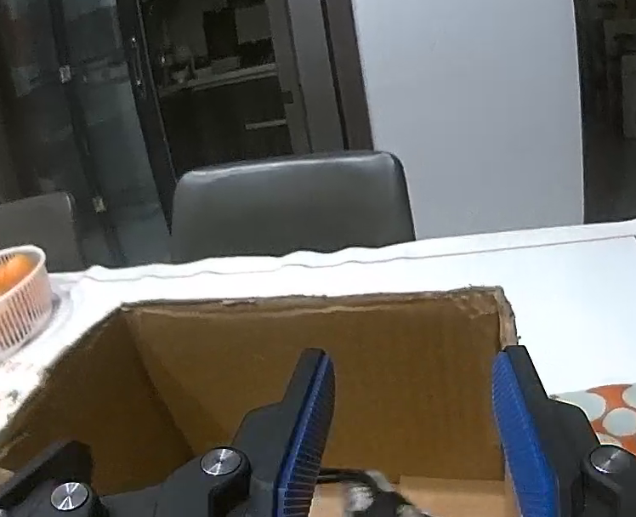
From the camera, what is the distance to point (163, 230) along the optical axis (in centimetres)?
186.5

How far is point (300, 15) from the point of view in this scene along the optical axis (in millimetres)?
1447

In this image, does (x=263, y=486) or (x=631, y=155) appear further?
(x=631, y=155)

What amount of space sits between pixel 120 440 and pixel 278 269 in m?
0.381

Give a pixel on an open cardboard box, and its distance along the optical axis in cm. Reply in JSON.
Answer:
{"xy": [201, 344], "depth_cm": 29.9}

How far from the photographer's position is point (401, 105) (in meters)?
1.350

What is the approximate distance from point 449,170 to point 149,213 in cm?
108.4

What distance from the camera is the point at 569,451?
0.073 meters

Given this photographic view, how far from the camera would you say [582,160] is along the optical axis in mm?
1294

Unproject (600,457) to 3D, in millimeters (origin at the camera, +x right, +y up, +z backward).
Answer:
(41, -31, -67)

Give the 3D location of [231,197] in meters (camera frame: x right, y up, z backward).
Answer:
(-0.124, 0.085, -0.741)

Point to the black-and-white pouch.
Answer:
[396, 514]

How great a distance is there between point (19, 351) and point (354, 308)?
21.18 inches

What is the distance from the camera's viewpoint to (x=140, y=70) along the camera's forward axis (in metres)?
1.571

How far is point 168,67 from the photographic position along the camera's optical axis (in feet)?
11.912

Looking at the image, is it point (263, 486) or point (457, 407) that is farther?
point (457, 407)

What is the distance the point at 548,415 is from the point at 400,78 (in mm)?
1345

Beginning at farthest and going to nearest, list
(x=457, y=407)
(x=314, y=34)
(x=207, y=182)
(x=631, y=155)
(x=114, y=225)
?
(x=631, y=155), (x=114, y=225), (x=314, y=34), (x=207, y=182), (x=457, y=407)

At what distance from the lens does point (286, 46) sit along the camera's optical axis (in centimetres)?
158.3
